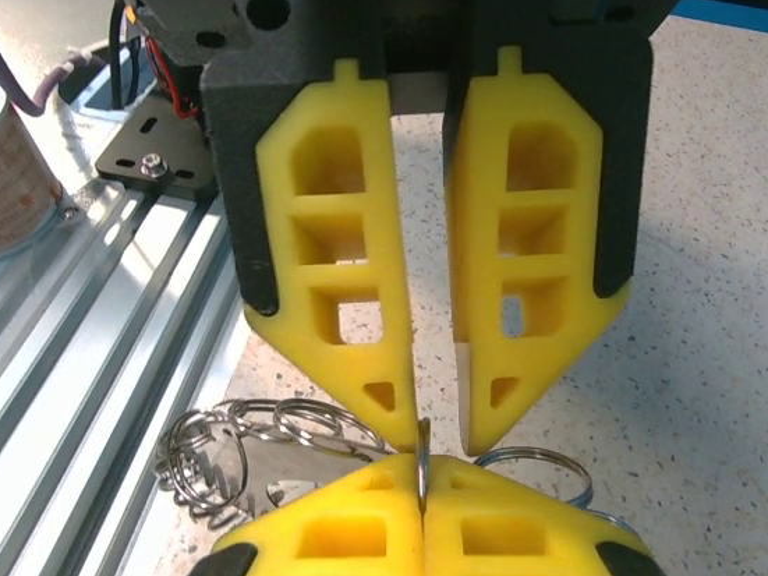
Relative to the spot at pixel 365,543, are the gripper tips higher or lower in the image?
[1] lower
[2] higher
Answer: 2
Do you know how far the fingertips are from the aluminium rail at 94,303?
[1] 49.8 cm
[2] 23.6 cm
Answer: 2
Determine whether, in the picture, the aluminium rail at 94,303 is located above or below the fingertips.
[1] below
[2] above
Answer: 2
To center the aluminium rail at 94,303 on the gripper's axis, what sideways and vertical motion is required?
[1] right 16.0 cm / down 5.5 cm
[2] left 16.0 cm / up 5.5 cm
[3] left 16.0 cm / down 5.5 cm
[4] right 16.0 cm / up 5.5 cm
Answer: 3
